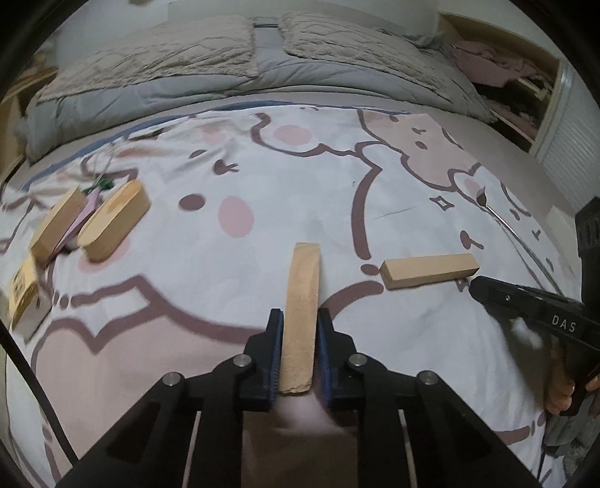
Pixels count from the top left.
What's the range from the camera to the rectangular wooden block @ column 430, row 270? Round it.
Approximately 0.15 metres
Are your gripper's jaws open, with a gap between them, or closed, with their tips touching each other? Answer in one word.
Open
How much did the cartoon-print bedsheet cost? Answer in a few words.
Can't tell from the photo.
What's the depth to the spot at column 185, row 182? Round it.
Approximately 0.20 metres
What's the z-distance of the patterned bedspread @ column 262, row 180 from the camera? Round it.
Approximately 0.21 metres
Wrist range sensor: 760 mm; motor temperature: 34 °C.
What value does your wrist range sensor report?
My wrist range sensor reports 760 mm.
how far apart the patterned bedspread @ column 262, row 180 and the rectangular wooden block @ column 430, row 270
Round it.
Approximately 0.17 metres
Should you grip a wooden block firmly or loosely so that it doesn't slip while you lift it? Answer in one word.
Firmly
